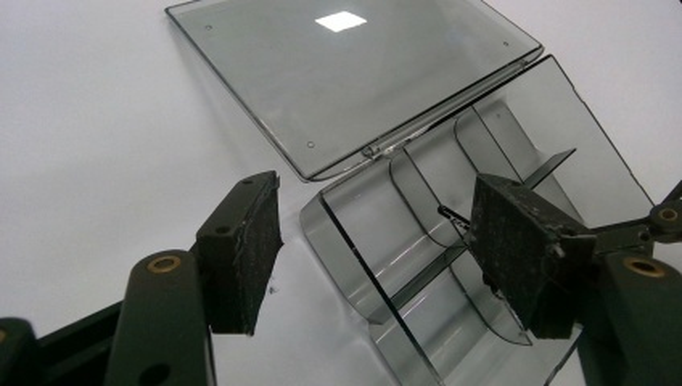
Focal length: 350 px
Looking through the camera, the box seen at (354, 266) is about 0.140 meters away.
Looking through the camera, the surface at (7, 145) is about 0.142 meters away.
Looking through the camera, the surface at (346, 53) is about 0.214 meters away.
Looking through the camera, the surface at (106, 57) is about 0.165 meters away.
